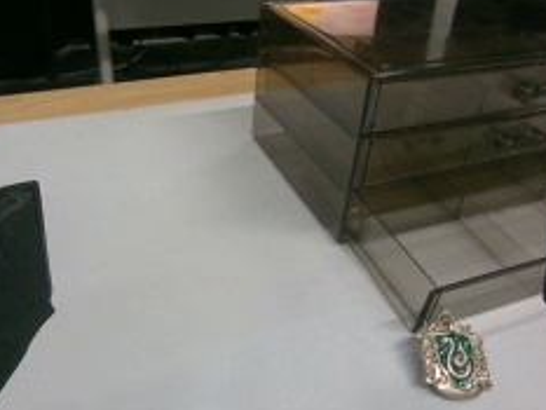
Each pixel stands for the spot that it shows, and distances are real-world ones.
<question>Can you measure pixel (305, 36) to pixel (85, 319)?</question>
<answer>Approximately 19.4 cm</answer>
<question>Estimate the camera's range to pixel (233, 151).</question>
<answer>Approximately 37.4 cm</answer>
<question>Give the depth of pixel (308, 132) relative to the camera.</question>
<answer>Approximately 30.7 cm</answer>
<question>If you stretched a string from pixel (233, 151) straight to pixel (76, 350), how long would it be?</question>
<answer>Approximately 19.0 cm</answer>
